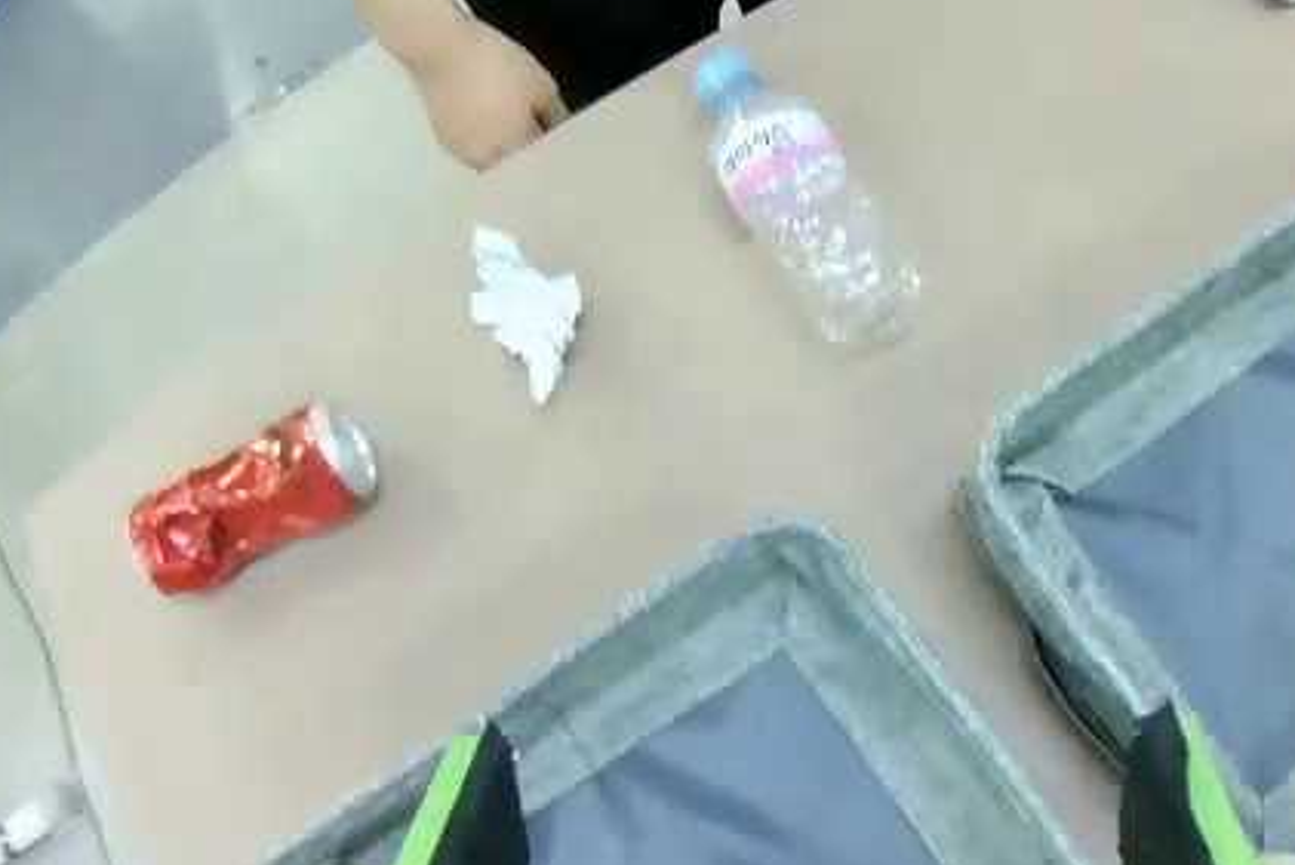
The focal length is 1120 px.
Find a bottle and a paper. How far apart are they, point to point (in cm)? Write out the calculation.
Bottle: pixel (779, 155), depth ≈ 49.7 cm
Paper: pixel (533, 309), depth ≈ 51.6 cm
Offset across the image ≈ 13.4 cm
Depth offset = 51.6 - 49.7 = 1.9 cm
Distance = sqrt(offset across the image^2 + depth offset^2) = sqrt(13.4^2 + 1.9^2) = 13.5 cm
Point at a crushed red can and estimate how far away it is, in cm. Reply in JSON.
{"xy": [299, 478], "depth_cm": 48.5}
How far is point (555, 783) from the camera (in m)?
0.47
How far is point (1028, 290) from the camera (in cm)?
51.7
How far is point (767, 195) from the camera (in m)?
0.50
